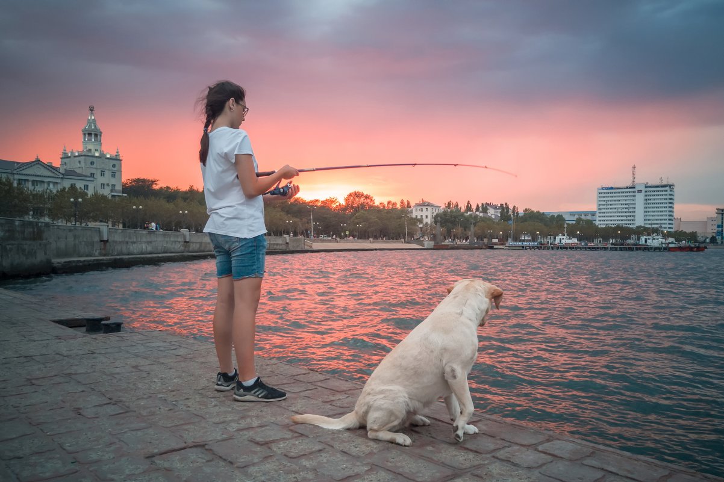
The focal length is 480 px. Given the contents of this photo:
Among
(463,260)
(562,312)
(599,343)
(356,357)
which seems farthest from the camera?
(463,260)

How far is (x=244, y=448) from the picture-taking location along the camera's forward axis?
304 centimetres

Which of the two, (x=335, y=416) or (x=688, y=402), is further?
(x=688, y=402)

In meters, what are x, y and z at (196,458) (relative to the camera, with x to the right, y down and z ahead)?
(-0.99, 1.29, 2.87)

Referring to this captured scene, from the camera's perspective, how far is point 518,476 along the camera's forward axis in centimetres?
273

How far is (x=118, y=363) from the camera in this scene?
530 centimetres

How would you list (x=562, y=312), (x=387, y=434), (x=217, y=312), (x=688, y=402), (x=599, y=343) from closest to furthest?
(x=387, y=434), (x=217, y=312), (x=688, y=402), (x=599, y=343), (x=562, y=312)

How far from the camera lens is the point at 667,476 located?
113 inches

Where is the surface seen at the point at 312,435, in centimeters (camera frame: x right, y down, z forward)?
(-34, 133, 329)

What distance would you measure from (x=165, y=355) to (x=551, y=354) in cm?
742

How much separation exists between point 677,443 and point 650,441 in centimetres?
30

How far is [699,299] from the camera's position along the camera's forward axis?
73.5ft

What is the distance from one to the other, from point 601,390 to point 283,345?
5558 mm

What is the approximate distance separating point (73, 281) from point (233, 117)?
72.3 ft

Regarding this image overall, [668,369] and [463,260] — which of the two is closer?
[668,369]

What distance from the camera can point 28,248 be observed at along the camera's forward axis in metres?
23.0

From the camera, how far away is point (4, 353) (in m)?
5.60

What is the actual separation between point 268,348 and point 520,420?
484cm

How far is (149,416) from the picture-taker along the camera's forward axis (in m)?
3.62

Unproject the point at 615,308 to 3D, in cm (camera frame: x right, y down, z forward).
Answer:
(950, 255, 1806)

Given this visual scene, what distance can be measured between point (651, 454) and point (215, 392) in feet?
14.5

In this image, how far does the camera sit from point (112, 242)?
37.9 meters

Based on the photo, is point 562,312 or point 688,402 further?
point 562,312
